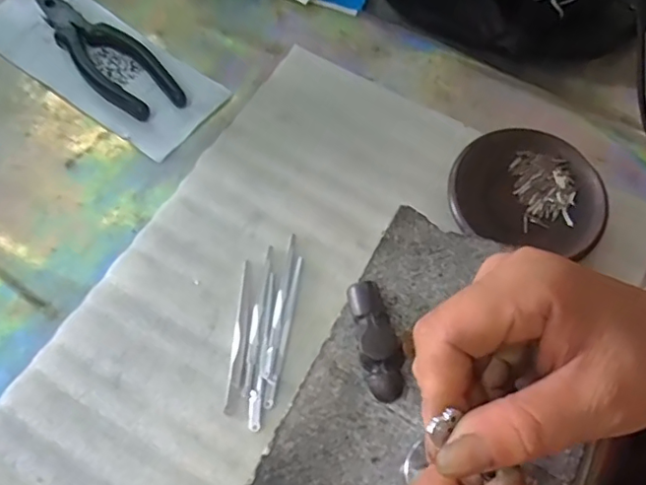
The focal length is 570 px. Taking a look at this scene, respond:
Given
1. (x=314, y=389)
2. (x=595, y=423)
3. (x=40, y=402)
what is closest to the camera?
(x=595, y=423)

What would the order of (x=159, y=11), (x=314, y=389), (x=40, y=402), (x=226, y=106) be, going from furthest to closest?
(x=159, y=11), (x=226, y=106), (x=40, y=402), (x=314, y=389)

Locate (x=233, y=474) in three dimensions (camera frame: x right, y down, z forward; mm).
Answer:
(-52, 137, 341)

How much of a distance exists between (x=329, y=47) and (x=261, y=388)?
0.943ft

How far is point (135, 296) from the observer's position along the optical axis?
0.39 m

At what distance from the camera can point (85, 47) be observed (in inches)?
18.98

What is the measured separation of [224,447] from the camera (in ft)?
1.14

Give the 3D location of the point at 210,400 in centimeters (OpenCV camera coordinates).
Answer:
(-6.9, 9.7, 35.8)

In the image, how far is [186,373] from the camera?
0.37 meters

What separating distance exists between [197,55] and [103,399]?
0.28m

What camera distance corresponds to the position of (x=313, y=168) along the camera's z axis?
0.43m

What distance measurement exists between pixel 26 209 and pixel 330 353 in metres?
0.25

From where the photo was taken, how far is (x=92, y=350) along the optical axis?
370 mm

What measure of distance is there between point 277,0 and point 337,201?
20.9 centimetres

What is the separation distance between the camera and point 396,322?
326 mm

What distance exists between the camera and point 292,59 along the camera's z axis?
1.551 feet

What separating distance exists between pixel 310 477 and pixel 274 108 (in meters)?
0.28

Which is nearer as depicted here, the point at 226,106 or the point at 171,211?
the point at 171,211

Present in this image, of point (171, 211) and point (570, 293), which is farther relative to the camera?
point (171, 211)

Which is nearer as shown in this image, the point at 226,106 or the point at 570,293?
the point at 570,293

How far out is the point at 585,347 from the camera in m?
0.19

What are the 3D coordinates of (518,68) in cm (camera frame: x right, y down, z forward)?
(17.1, -15.2, 49.0)

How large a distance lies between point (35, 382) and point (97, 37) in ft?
0.91
